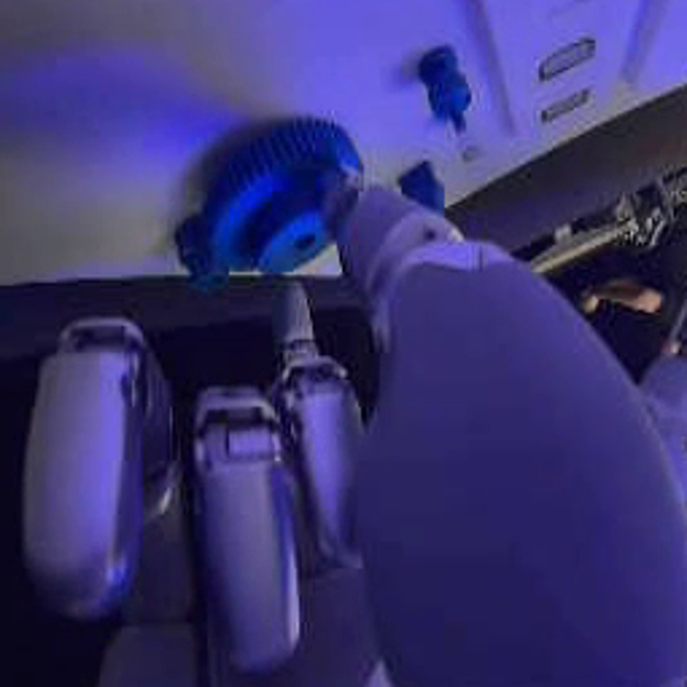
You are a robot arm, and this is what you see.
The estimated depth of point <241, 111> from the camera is 95 mm.
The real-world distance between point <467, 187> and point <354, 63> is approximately 144 mm.
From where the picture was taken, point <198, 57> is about 72 mm away.
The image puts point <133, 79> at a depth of 68 mm.
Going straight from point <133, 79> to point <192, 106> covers 19 mm.
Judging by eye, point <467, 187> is 215 mm from the camera.
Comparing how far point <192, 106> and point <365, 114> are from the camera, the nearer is point <192, 106>.
